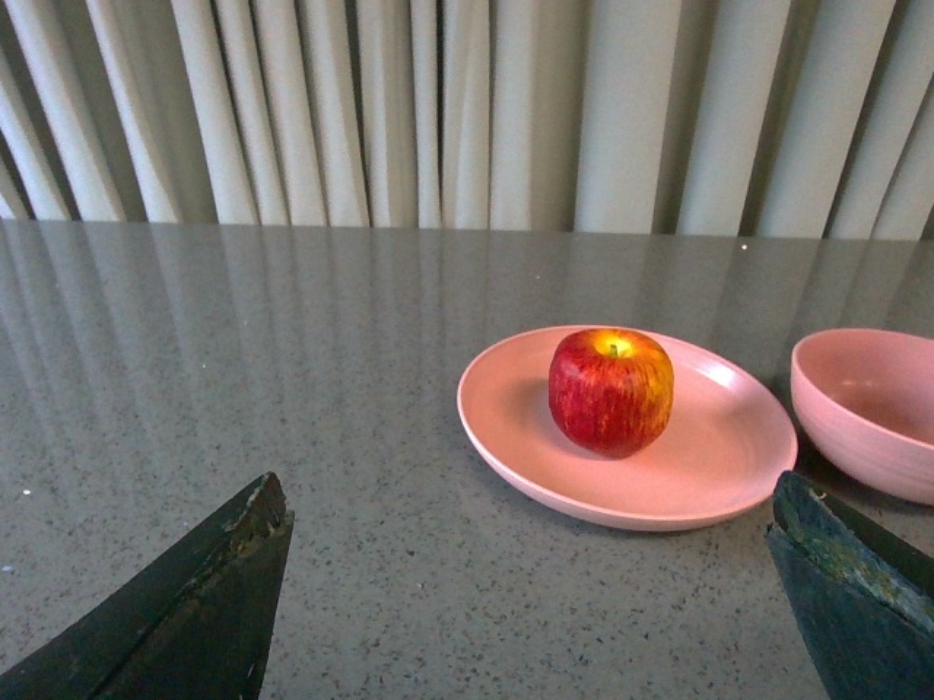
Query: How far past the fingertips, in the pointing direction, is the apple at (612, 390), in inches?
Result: 6.9 in
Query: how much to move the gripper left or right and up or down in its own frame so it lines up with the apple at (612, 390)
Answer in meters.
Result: right 0.066 m, down 0.095 m
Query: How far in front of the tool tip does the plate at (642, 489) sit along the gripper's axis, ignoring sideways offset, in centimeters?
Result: 16.0 cm
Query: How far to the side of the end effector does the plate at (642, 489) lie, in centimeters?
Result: right 8.7 cm
